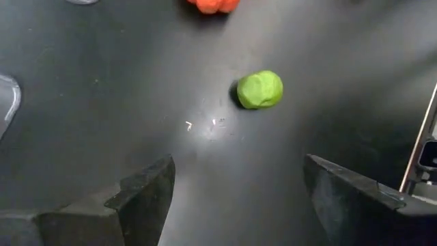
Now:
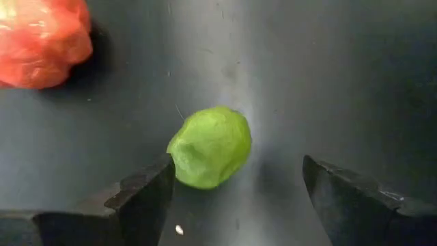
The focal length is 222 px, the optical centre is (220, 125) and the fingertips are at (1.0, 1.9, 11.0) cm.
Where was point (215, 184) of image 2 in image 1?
[257, 104]
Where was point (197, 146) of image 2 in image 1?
[261, 83]
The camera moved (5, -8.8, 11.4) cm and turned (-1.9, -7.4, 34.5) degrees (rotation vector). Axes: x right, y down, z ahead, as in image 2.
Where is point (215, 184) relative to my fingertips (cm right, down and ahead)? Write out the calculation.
Same point in image 1: (257, 104)
Lens distortion: small
Corrected for the turn = (257, 104) rotated by (1.9, 7.4, -34.5) degrees = (264, 70)
Disparity in y = 70 − 184 = -114 px
Pixels from centre = 70 − 125 = -55 px
Depth = (focal length × move down − pixels from centre × move ahead) / disparity = (222 × (-8.8) − (-55) × 11.4) / (-114) = (-1953.6 − (-627)) / (-114) = -1326.6 / (-114) = 11.6 cm
Right of the camera = (x − centre x) × depth / focal length = (215 − 220) × 11.6 / 222 = -0.3 cm
Down from the camera = (y − centre y) × depth / focal length = (184 − 125) × 11.6 / 222 = 3.1 cm
From the fingertips = (right, down, depth) − fingertips = (-0.3, 3.1, 11.6) − (1.0, 1.9, 11.0) = (-1.3, 1.2, 0.6) cm
Between the fingers? maybe
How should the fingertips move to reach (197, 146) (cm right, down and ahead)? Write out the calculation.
Same point in image 1: (261, 83)
Lens distortion: small
Corrected for the turn = (261, 83) rotated by (1.9, 7.4, -34.5) degrees = (256, 50)
Disparity in y = 50 − 146 = -96 px
Pixels from centre = 50 − 125 = -75 px
Depth = (focal length × move down − pixels from centre × move ahead) / disparity = (222 × (-8.8) − (-75) × 11.4) / (-96) = (-1953.6 − (-855)) / (-96) = -1098.6 / (-96) = 11.4 cm
Right of the camera = (x − centre x) × depth / focal length = (197 − 220) × 11.4 / 222 = -1.2 cm
Down from the camera = (y − centre y) × depth / focal length = (146 − 125) × 11.4 / 222 = 1.1 cm
From the fingertips = (right, down, depth) − fingertips = (-1.2, 1.1, 11.4) − (1.0, 1.9, 11.0) = (-2.2, -0.8, 0.4) cm
Between the fingers? maybe
